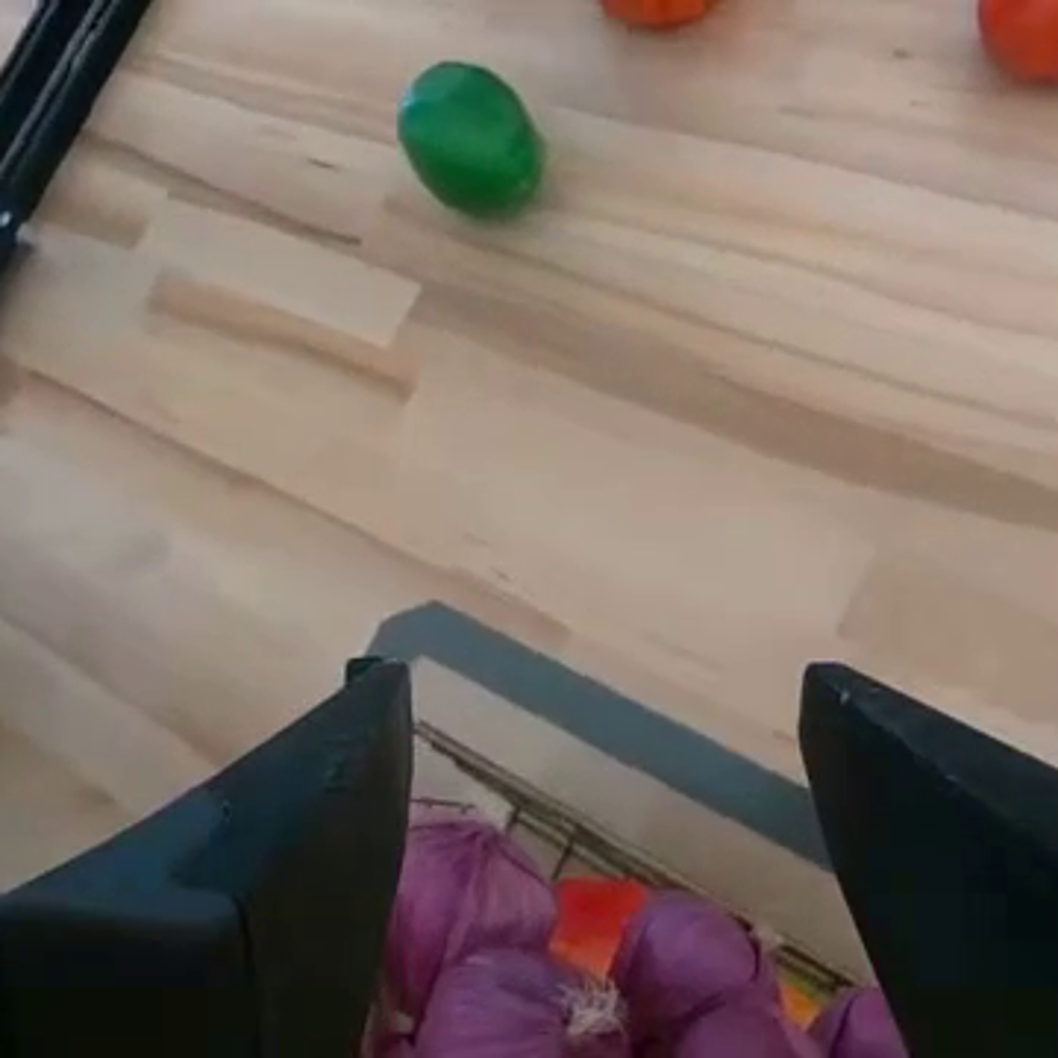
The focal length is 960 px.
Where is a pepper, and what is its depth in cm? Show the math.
Position in the image: (468, 133)
Opposite edges: (431, 68), (510, 212)
Size in pixels = sqrt((510 - 431)^2 + (212 - 68)^2) = 164 px
Real size: about 8.1 cm
Distance = focal length * real size / size in pixels = 960 * 8.1 / 164 = 47.4 cm
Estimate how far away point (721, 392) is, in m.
0.45
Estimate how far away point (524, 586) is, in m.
0.45
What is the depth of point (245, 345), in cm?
54.6
